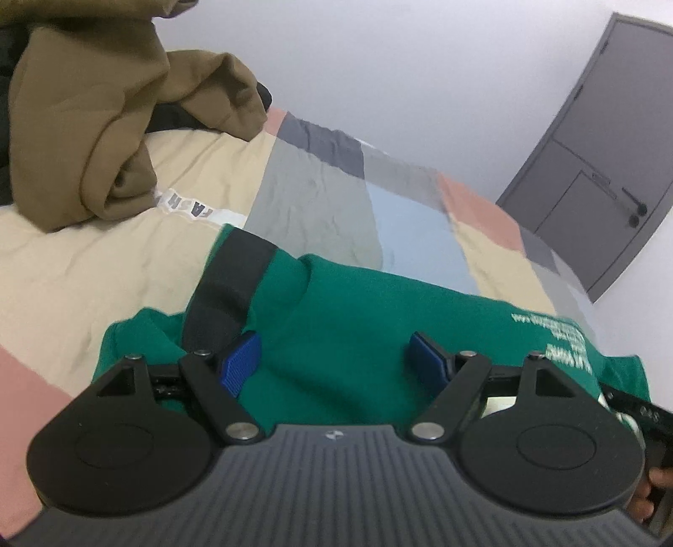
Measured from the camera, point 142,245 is 24.8 cm away.
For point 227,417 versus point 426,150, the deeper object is point 426,150.
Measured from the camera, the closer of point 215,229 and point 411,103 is point 215,229.
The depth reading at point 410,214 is 50.9 cm.
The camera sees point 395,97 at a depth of 142.5 cm.
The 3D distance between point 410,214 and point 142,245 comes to 40.1 cm.
